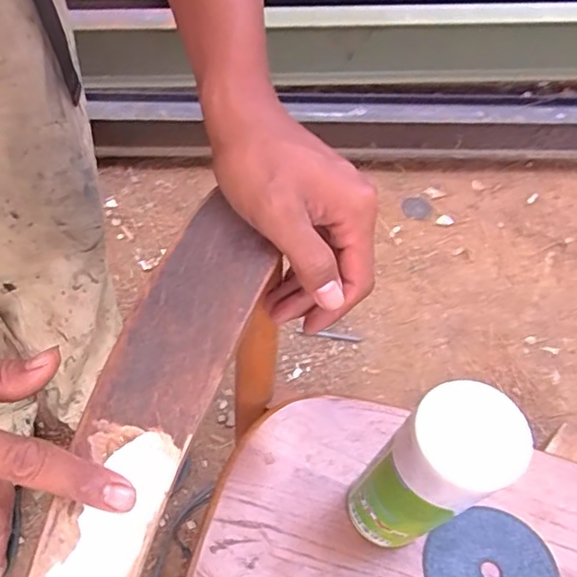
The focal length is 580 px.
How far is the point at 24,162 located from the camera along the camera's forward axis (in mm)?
543

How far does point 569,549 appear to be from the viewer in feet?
1.558

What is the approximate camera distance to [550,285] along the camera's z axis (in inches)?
50.84

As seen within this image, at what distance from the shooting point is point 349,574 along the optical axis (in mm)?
446

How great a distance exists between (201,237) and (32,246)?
14.49 inches

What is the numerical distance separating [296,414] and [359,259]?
0.731ft

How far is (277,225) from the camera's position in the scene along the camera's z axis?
1.014 feet

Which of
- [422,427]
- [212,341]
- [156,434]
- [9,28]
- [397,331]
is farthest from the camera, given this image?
[397,331]

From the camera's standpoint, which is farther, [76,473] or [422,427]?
[422,427]

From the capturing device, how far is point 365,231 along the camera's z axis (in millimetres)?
335

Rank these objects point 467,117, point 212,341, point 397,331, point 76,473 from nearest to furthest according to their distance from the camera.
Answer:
point 76,473
point 212,341
point 397,331
point 467,117

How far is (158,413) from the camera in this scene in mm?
263

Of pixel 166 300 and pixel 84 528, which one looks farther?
pixel 166 300

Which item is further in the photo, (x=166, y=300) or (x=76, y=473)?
(x=166, y=300)

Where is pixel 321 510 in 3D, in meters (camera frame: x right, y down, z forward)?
(0.027, 0.186, 0.471)

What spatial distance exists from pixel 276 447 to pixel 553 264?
105.4 centimetres

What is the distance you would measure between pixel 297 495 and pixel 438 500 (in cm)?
16.4

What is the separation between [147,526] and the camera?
232 mm

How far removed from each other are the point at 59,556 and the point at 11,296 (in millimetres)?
541

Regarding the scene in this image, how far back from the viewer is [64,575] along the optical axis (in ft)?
0.714

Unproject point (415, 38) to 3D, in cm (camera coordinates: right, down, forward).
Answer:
(32.5, -65.3, 168.0)

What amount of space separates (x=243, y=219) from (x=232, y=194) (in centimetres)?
1.8

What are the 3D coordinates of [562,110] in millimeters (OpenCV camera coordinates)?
(622, -401, 1480)
